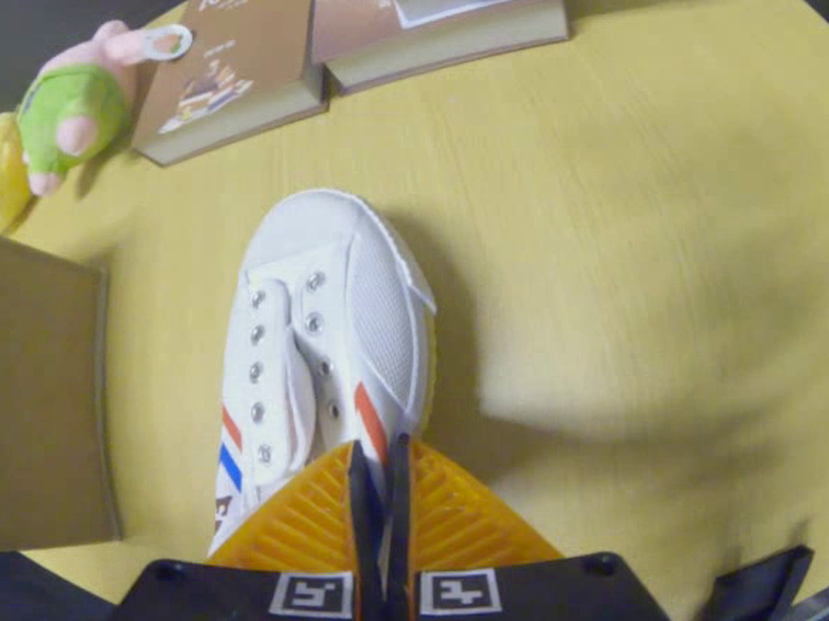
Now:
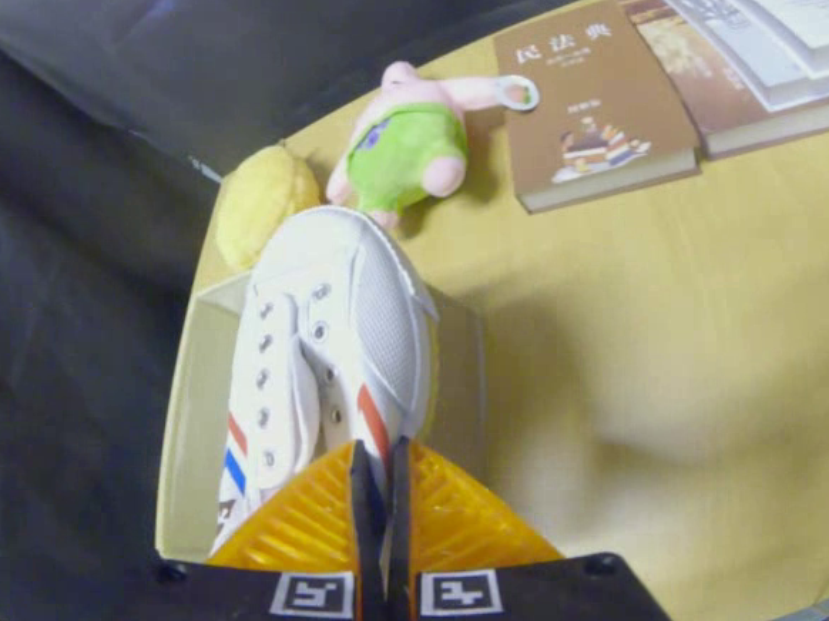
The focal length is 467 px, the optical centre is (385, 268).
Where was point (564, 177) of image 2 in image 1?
[170, 127]
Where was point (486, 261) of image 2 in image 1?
[122, 219]
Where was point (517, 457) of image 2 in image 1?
[128, 425]
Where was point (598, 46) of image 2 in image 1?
out of view
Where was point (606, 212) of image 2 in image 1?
[218, 162]
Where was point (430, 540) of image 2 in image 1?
on the gripper
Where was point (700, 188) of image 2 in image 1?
[319, 128]
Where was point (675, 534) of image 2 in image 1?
hidden
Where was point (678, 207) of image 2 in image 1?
[288, 151]
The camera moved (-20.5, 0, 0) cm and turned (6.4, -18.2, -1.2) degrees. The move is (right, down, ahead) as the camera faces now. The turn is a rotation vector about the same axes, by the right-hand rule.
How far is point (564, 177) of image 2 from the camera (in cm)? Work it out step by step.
Same point in image 1: (170, 127)
Lens distortion: too large to triangulate
Depth by eye ≈ 36.7 cm
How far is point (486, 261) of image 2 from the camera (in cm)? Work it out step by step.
Same point in image 1: (122, 219)
Lens distortion: too large to triangulate
Depth by eye ≈ 43.2 cm
